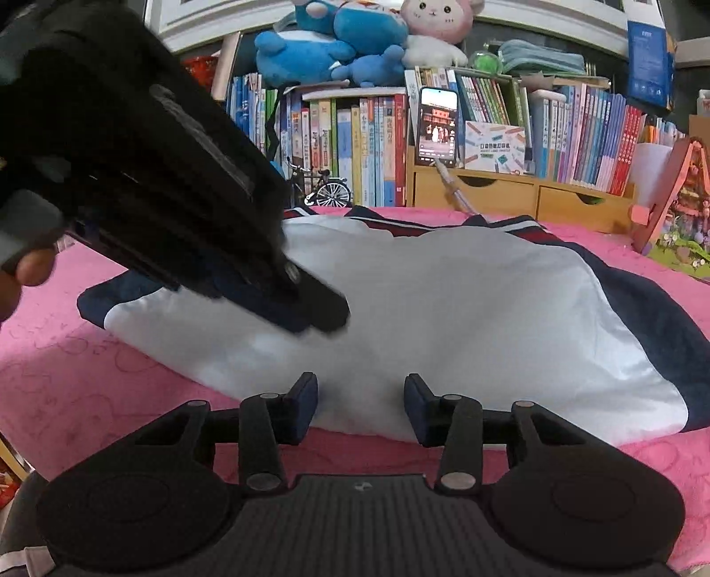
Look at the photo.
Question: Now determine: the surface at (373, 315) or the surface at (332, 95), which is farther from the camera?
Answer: the surface at (332, 95)

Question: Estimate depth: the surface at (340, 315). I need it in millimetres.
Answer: 137mm

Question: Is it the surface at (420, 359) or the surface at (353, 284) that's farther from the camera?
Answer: the surface at (353, 284)

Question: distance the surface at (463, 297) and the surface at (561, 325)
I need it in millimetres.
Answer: 71mm

